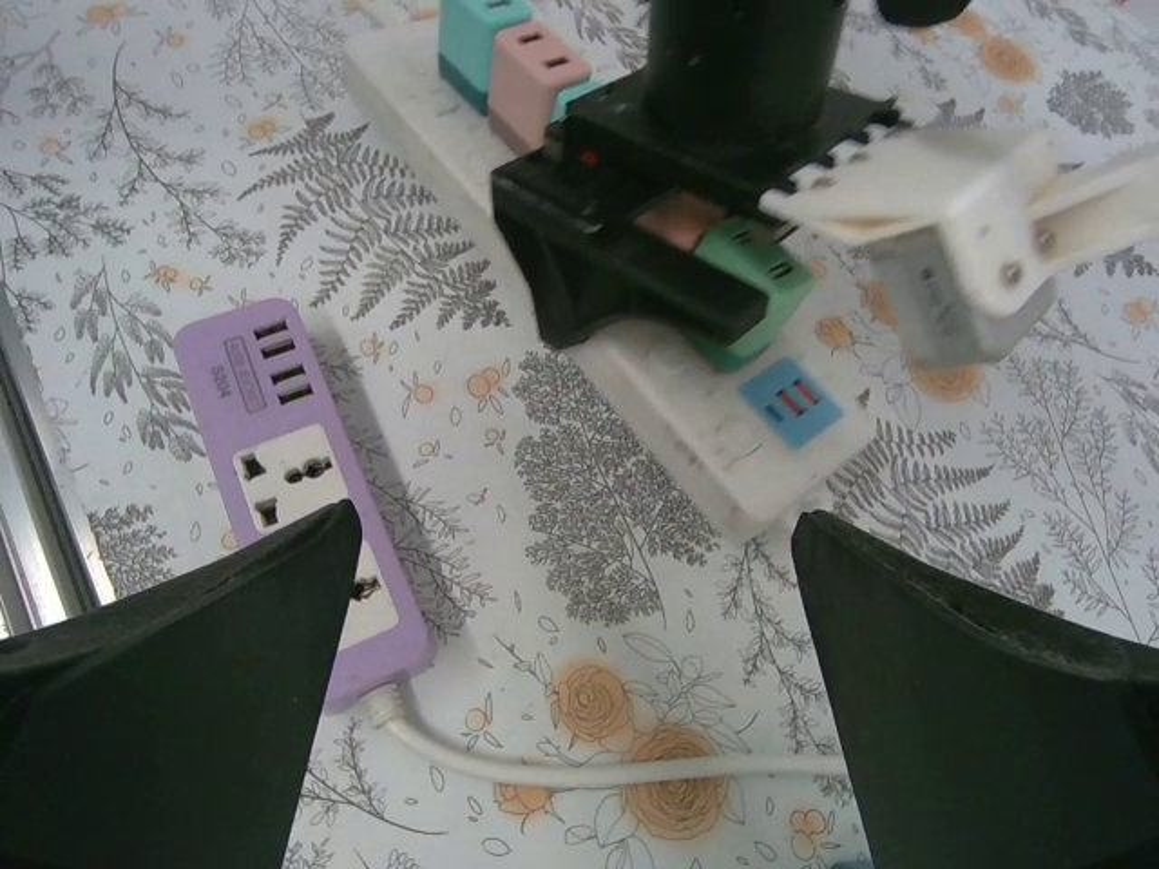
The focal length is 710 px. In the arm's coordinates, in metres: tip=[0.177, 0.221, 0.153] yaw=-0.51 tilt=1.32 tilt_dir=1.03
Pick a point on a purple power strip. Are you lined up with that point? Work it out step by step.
Purple power strip: pixel (299, 469)
Spot straight below the gripper: (533, 638)
Gap right in the image ≈ -0.091 m
Gap up in the image ≈ 0.054 m
Image right, in the arm's axes = (cos(yaw), sin(yaw)) = (cos(-0.51), sin(-0.51)) = (0.873, -0.488)
Image up, in the arm's axes = (-sin(yaw), cos(yaw)) = (0.488, 0.873)
Move = gap right × image right + gap up × image up = -0.091 × (0.873, -0.488) + 0.054 × (0.488, 0.873) = (-0.053, 0.092) m
Goal = tip + move = (0.177, 0.221) + (-0.053, 0.092) = (0.124, 0.313) m
Length of the move = √((-0.053)² + 0.092²) = 0.106 m
Lined up (within 0.02 m)? 0.106 ≥ 0.02, so no
